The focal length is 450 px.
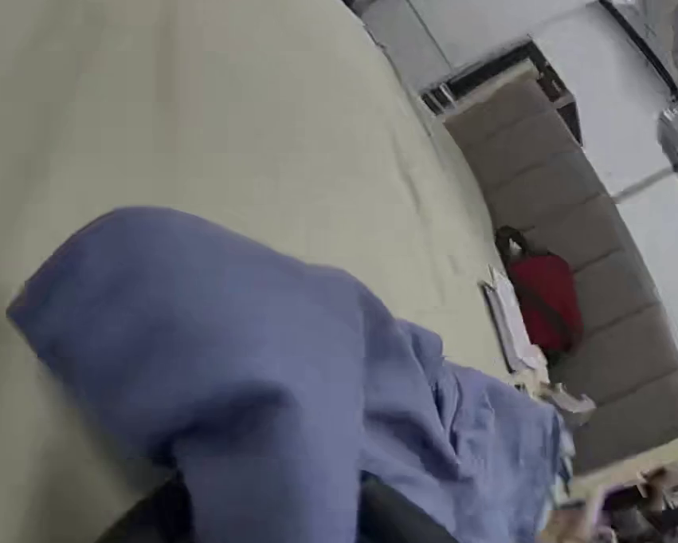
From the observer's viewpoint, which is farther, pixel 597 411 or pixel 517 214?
pixel 517 214

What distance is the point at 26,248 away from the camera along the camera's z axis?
0.111 metres

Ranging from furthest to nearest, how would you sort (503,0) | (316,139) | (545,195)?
(503,0) > (545,195) > (316,139)

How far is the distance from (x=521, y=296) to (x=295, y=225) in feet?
2.872

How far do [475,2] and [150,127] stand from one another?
10.742ft

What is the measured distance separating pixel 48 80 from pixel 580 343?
1.171m

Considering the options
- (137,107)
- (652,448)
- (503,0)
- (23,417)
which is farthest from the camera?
(503,0)

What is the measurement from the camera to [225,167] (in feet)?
0.732

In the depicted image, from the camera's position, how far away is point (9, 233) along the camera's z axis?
0.107 m

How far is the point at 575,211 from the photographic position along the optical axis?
1126 millimetres

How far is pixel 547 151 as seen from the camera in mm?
1212

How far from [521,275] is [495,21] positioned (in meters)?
2.381

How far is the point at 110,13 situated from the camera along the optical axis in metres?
0.183

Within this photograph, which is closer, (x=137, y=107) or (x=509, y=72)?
(x=137, y=107)

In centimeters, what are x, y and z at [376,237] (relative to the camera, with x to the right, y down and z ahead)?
(3.3, -3.0, 39.4)

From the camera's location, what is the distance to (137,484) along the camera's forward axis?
0.116 meters

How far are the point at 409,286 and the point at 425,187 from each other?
31.6 cm

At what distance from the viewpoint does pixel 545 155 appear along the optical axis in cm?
121.2

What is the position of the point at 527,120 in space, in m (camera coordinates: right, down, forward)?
(0.584, -0.450, 1.271)

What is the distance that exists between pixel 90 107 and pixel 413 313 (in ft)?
1.038

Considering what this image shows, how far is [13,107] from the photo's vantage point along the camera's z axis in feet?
0.392

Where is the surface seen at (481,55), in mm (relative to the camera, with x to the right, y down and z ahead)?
(963, -1387, 2664)
